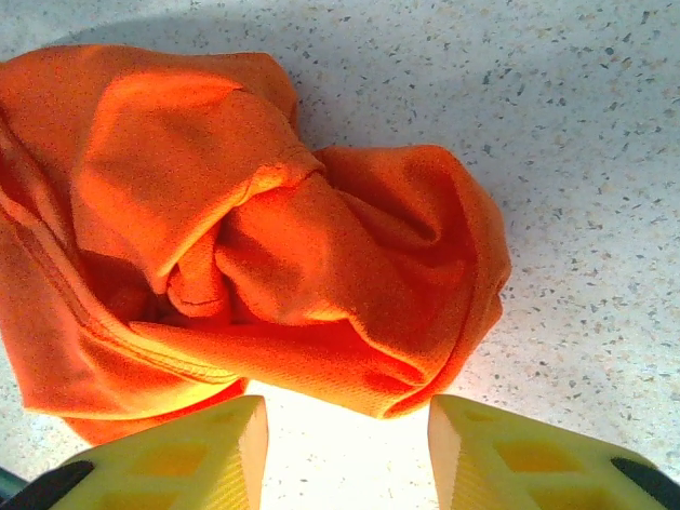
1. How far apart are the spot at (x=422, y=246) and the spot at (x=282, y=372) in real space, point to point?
roughly 6.2 cm
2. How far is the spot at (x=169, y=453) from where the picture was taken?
roughly 7.2 cm
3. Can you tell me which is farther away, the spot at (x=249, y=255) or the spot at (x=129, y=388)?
the spot at (x=129, y=388)
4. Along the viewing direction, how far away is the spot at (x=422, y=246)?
roughly 13.7 cm
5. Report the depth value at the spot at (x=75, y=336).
roughly 19.8 cm
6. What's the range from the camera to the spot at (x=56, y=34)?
roughly 32.4 cm
